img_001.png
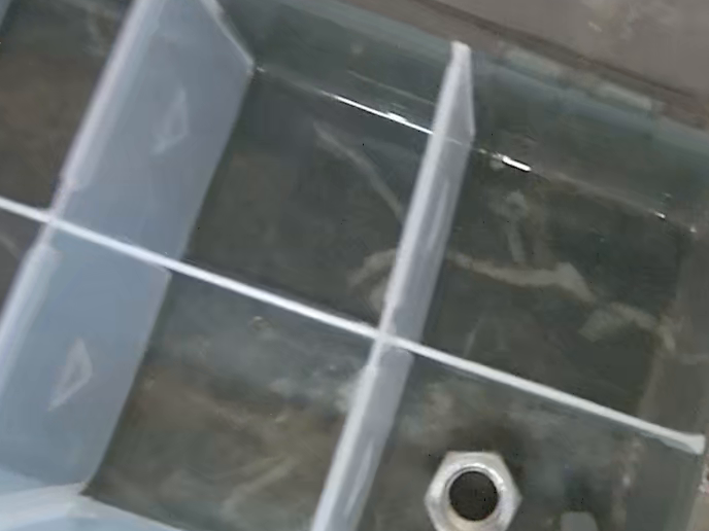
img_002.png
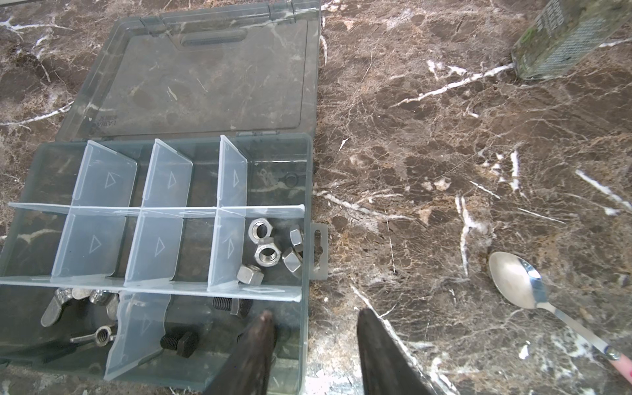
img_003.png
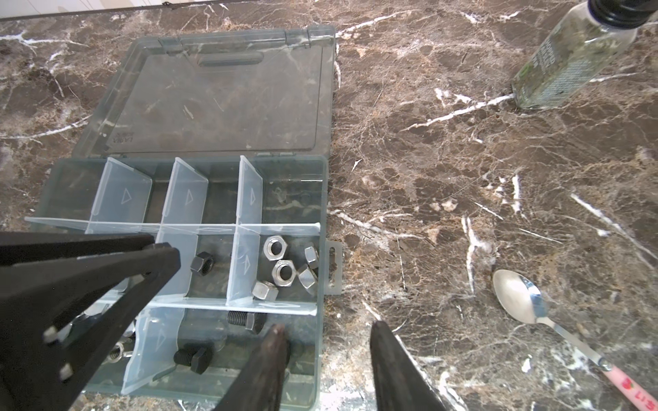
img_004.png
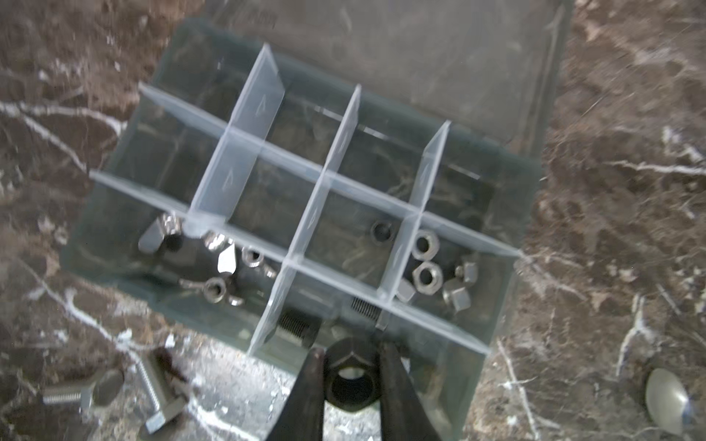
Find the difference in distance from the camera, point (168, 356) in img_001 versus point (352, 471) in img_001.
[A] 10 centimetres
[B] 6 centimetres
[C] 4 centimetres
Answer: [B]
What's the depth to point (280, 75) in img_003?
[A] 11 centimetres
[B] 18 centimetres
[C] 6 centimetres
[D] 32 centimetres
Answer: [D]
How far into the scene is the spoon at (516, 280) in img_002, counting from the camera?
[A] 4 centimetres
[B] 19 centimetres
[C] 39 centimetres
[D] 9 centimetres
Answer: [B]
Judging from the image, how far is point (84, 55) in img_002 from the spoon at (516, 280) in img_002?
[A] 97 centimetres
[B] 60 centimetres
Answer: [B]
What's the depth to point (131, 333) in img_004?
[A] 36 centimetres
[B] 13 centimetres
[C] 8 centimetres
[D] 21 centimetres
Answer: [D]
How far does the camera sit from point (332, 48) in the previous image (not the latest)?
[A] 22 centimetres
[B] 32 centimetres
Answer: [B]
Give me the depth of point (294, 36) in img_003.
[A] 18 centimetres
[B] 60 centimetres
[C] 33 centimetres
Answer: [C]
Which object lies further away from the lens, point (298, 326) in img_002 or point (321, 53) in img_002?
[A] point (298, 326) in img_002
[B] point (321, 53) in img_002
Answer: [B]
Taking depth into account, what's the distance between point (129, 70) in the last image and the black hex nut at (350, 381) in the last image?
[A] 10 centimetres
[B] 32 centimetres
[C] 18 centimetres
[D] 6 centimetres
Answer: [B]
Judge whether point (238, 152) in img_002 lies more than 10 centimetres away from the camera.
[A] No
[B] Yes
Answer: [B]
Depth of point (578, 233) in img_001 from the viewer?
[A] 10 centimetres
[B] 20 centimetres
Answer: [B]
